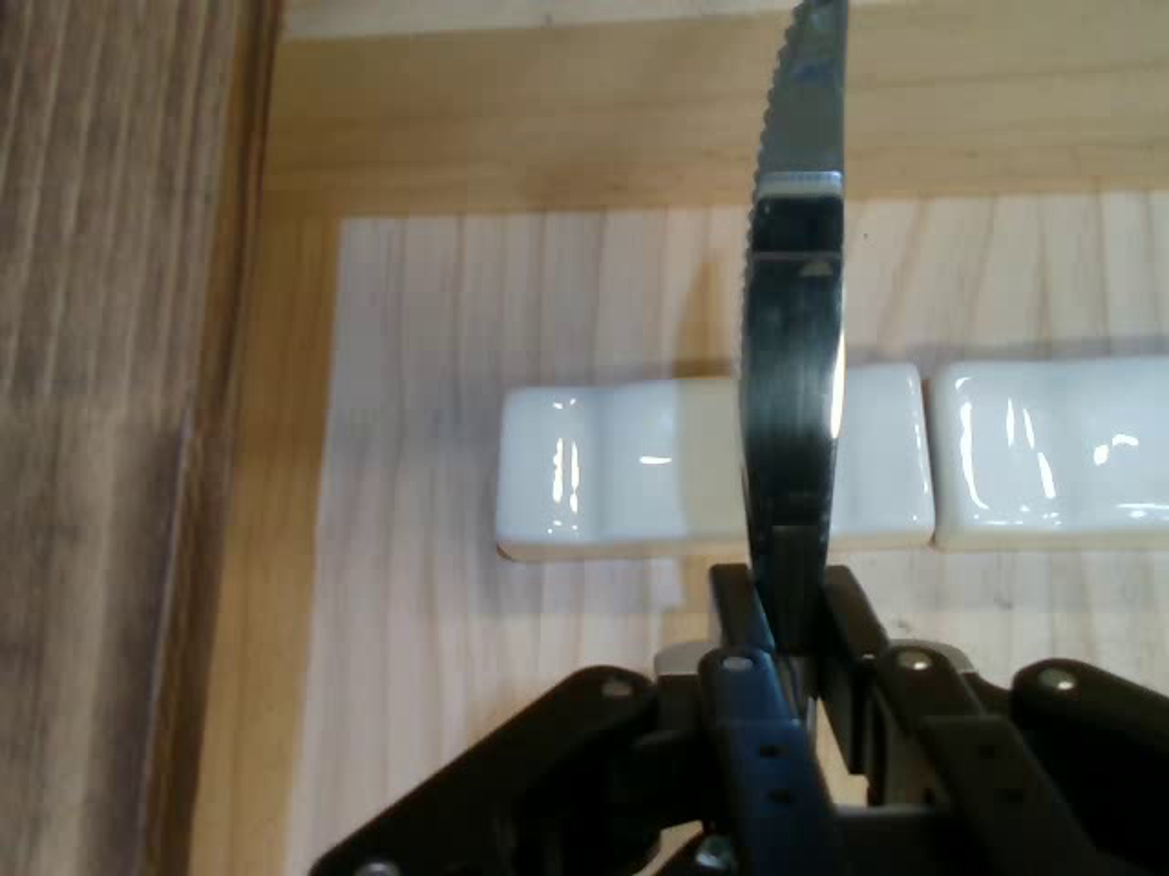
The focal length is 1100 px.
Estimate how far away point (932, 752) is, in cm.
11.1
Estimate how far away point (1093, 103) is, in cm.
25.7
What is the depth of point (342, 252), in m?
0.339
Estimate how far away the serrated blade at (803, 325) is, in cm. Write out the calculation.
True span ≈ 1.4 cm
Opposite edges: (744, 325), (841, 326)
Apparent span = √((841 - 744)² + (326 - 325)²) = 97 px
Distance from the camera = focal length · true span / apparent span = 1100 · 1.4 / 97 = 15.9 cm
